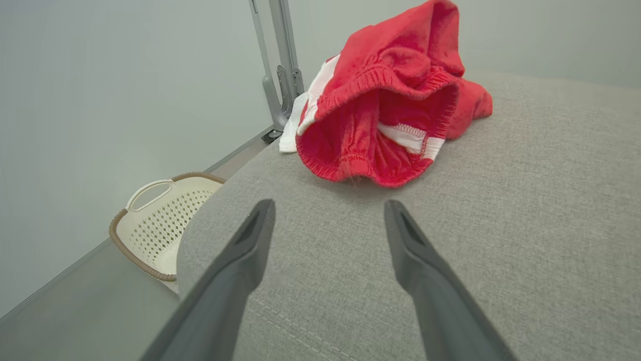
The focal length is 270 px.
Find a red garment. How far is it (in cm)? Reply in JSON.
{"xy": [392, 103], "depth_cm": 24.0}
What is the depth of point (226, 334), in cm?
6.7
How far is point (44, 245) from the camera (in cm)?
52.2
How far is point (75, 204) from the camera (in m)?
0.550
